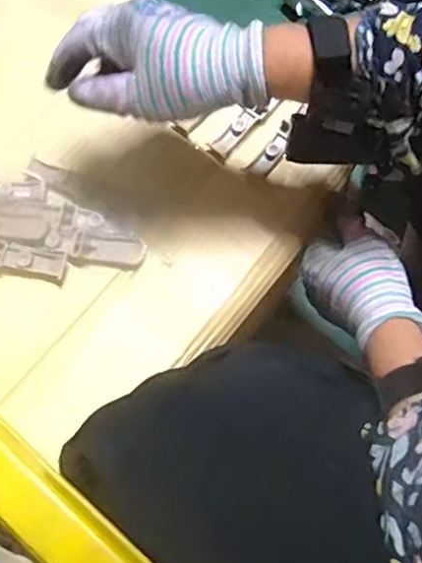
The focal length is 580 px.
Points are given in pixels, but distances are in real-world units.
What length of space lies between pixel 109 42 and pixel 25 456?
22.9 centimetres

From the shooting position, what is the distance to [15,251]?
447mm

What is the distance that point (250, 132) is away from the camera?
467mm

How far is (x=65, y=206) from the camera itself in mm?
456

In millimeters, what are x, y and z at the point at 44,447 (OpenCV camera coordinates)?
(-107, 103, 419)

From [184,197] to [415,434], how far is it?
0.231m

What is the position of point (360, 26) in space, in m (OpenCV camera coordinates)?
(0.085, -0.144, 0.302)

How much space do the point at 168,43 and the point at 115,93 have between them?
45 millimetres

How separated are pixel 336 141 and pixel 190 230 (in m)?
0.142

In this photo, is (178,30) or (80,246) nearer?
(178,30)

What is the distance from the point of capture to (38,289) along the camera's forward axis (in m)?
0.452

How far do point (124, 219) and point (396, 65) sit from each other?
0.238 meters

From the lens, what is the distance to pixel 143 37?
0.321 meters

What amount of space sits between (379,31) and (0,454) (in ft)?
0.991

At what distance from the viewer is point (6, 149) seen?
0.477m

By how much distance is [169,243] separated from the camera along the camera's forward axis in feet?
1.483

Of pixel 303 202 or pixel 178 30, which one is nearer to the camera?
pixel 178 30

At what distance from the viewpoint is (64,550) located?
31.5cm

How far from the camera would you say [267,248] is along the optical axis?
1.459ft

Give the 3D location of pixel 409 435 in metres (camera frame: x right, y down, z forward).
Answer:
(0.114, 0.084, 0.345)
